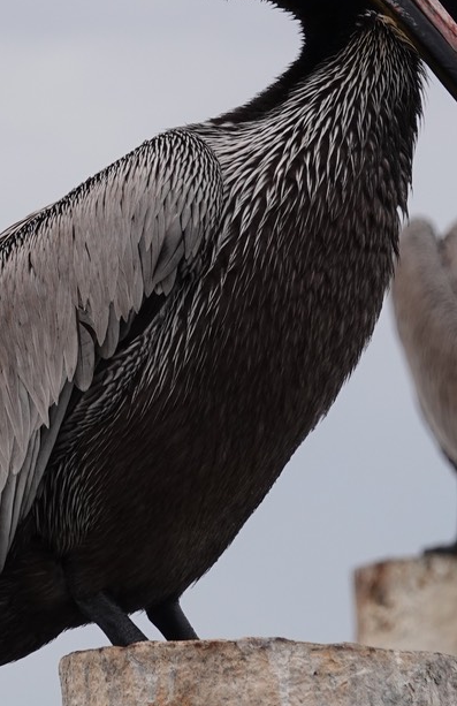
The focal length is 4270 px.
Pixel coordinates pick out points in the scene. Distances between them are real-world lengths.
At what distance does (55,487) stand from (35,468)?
6 cm

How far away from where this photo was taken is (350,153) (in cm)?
909

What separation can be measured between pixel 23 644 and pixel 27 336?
69cm

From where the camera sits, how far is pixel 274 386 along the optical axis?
28.5ft

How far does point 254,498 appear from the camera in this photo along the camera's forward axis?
9.01m

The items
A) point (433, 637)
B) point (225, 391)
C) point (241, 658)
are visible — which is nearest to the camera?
point (241, 658)

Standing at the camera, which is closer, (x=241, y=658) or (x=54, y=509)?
(x=241, y=658)

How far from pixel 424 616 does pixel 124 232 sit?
31.5 ft

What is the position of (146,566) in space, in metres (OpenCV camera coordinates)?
(-0.17, 0.44, 8.89)

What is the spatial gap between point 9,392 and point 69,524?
423 millimetres

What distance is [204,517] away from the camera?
884cm

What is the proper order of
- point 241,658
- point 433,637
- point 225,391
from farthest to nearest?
point 433,637, point 225,391, point 241,658

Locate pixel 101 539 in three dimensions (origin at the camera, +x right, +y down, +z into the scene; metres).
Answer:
(-0.26, 0.38, 8.79)

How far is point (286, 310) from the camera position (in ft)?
28.5

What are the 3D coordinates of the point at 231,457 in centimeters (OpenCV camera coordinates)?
(1, 21, 871)

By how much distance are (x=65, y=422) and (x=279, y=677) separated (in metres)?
1.90

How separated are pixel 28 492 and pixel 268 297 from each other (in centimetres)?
70

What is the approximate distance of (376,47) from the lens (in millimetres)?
9415

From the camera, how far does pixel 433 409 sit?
2093cm

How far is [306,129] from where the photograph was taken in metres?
9.16

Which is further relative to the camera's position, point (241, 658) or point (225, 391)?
point (225, 391)

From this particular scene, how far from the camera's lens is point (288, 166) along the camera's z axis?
898 cm
